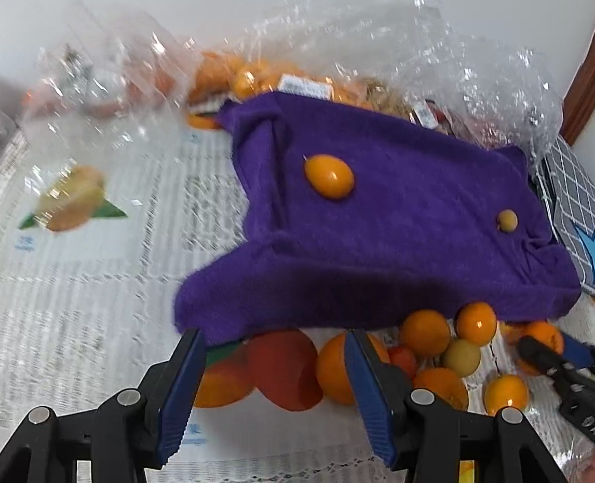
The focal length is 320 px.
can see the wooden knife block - no
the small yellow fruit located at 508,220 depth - 0.284 metres
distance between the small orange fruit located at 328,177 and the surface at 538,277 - 0.240 metres
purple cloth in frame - yes
